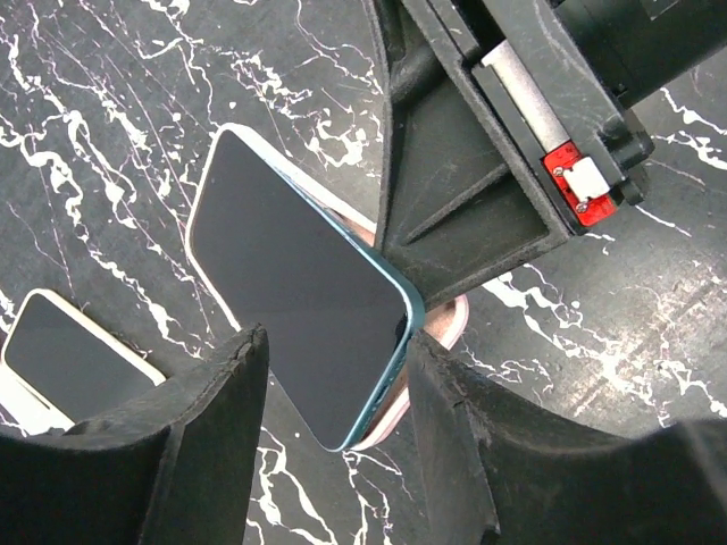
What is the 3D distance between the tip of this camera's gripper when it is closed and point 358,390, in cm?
2.7

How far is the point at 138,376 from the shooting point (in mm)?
357

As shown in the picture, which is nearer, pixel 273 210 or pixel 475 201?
pixel 475 201

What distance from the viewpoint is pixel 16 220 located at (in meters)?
0.410

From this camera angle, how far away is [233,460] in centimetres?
9.9

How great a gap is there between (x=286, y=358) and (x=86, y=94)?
13.31 inches

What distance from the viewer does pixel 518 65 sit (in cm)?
11.7

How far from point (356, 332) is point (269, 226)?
6.1 centimetres

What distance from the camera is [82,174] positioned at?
39.4cm

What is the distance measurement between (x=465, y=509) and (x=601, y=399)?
0.816 ft

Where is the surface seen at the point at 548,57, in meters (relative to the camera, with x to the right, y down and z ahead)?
(0.040, -0.047, 0.108)

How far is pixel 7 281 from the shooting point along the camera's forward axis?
16.12 inches

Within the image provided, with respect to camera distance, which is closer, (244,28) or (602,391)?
(602,391)

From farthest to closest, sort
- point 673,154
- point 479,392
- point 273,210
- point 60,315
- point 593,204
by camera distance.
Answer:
point 60,315 > point 673,154 > point 273,210 > point 593,204 > point 479,392

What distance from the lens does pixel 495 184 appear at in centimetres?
13.6

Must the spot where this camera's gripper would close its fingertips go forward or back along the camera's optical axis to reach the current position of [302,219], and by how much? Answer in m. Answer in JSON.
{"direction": "forward", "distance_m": 0.035}

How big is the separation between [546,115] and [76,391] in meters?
0.390

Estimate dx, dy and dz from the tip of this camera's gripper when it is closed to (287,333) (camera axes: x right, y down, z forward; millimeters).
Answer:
(-21, 5, 42)

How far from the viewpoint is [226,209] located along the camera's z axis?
218 millimetres

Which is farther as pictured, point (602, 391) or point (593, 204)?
point (602, 391)

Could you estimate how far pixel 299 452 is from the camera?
33.5 centimetres

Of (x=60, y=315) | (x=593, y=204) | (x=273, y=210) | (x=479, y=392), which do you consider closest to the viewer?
(x=479, y=392)

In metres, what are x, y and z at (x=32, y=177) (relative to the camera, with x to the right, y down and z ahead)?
(-0.285, -0.082, 0.408)

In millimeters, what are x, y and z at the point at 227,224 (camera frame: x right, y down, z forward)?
(-61, -22, 218)

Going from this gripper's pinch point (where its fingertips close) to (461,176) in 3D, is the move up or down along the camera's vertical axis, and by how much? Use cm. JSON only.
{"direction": "up", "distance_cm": 4.7}

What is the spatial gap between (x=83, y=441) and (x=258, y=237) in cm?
14.9
